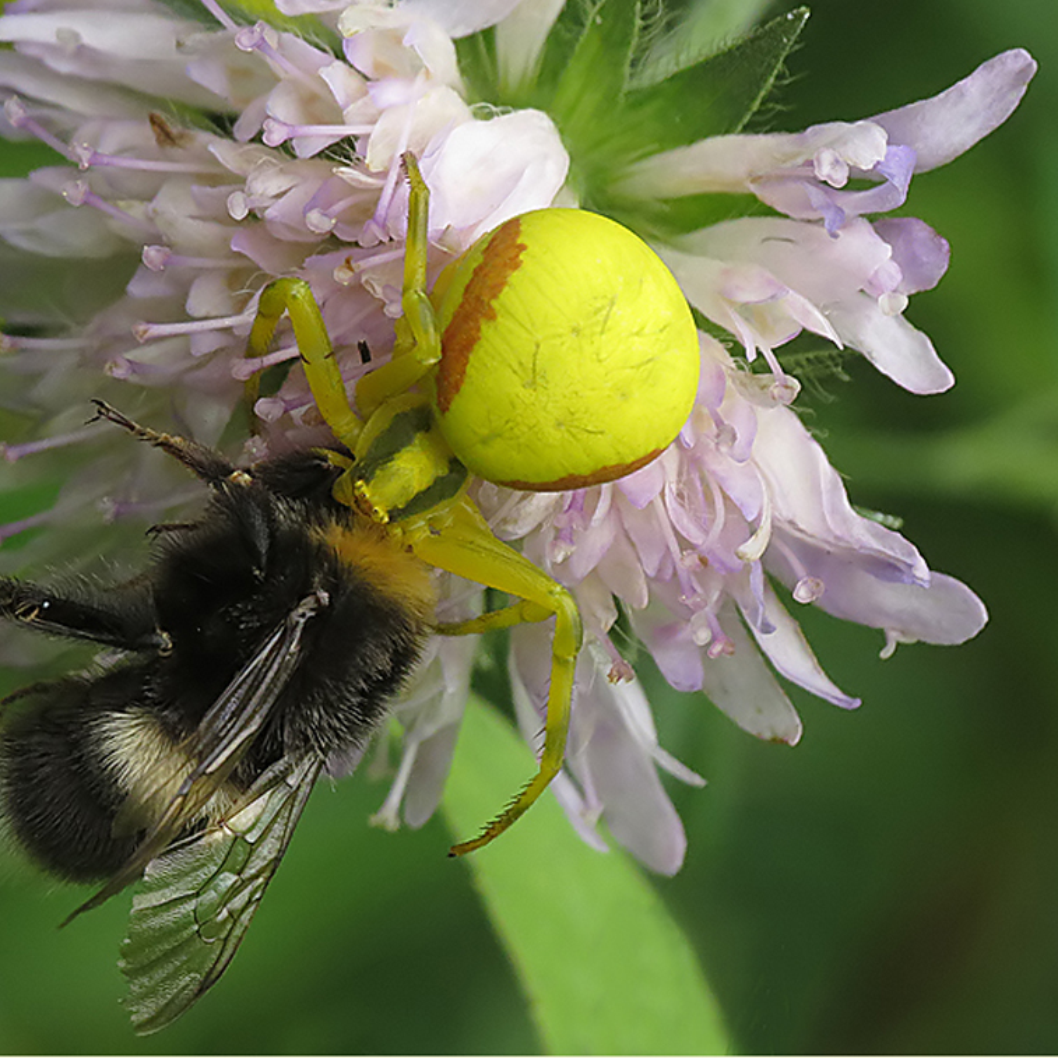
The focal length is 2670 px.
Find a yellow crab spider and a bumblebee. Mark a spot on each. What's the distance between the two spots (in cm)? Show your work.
Yellow crab spider: pixel (503, 407), depth ~ 6.7 cm
Bumblebee: pixel (196, 707), depth ~ 6.8 cm
Gap across the image ~ 1.1 cm
Depth gap = 6.8 - 6.7 = 0.1 cm
Straight-line distance = sqrt(gap across the image**2 + depth gap**2) = sqrt(1.1**2 + 0.1**2) = 1.1 cm
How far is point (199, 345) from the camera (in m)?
0.07
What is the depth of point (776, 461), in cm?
7.3
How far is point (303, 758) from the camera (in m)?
0.07
